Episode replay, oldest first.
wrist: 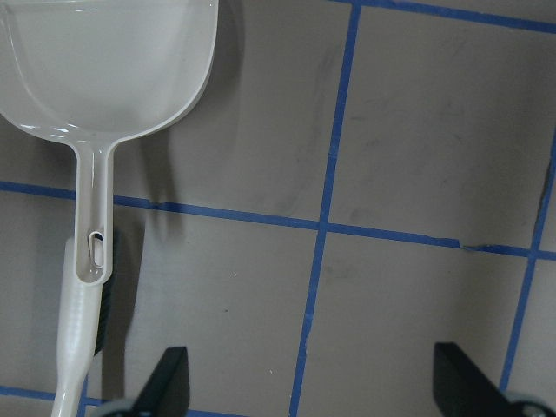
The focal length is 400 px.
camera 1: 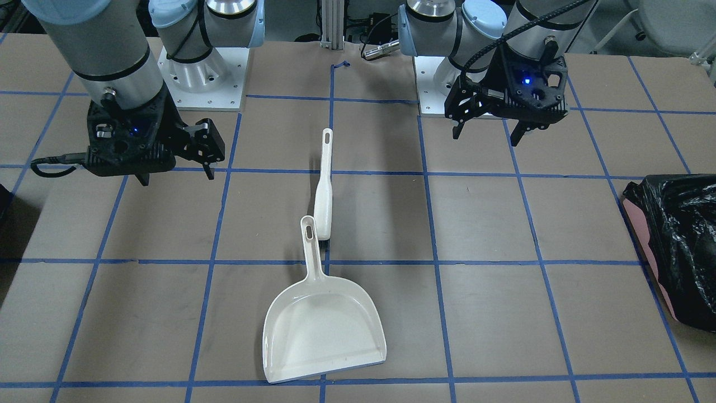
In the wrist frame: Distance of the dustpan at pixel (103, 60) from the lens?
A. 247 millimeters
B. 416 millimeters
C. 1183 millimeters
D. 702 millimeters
B. 416 millimeters
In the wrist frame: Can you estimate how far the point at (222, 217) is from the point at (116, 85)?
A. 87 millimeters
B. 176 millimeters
B. 176 millimeters
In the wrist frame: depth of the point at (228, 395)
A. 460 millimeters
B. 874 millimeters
A. 460 millimeters
